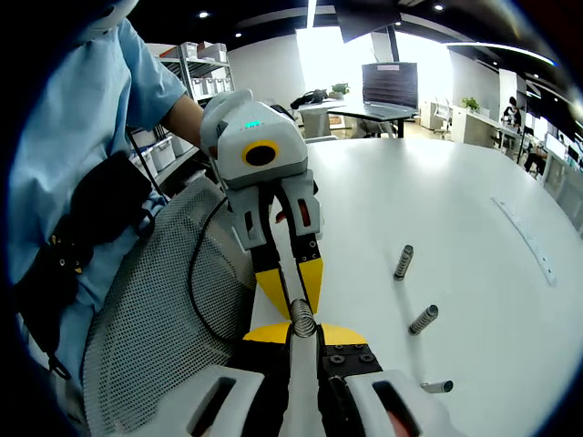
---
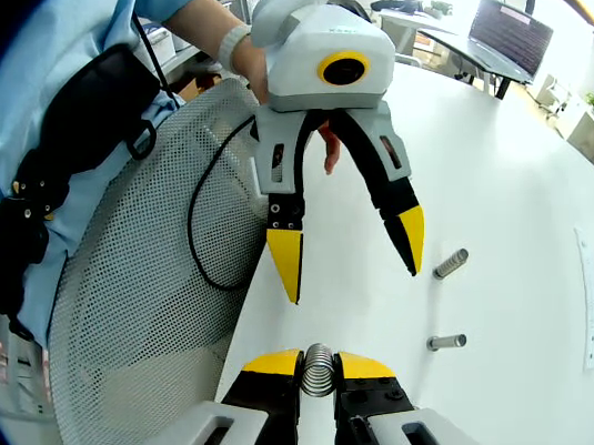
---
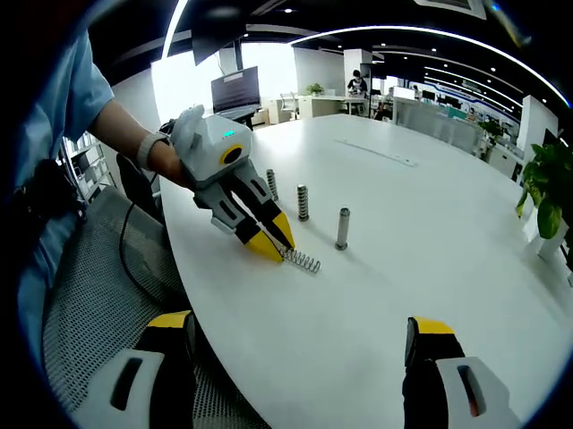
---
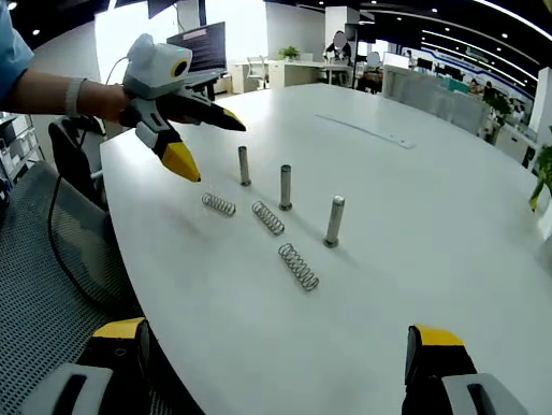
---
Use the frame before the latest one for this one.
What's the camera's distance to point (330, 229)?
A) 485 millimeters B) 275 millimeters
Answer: B
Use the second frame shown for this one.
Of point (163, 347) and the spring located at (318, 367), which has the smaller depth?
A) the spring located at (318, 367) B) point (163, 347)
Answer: A
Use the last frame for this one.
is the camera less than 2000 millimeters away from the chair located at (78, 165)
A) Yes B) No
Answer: A
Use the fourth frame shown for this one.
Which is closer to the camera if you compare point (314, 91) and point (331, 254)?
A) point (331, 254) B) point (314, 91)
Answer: A
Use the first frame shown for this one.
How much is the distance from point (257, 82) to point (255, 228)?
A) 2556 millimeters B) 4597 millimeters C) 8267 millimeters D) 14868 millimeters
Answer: B
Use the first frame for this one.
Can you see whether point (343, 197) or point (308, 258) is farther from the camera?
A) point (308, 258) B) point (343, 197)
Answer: B
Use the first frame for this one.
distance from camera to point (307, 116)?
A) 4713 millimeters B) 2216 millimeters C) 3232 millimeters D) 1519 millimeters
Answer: B
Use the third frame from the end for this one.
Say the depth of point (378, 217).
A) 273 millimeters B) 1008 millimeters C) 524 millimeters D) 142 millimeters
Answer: A
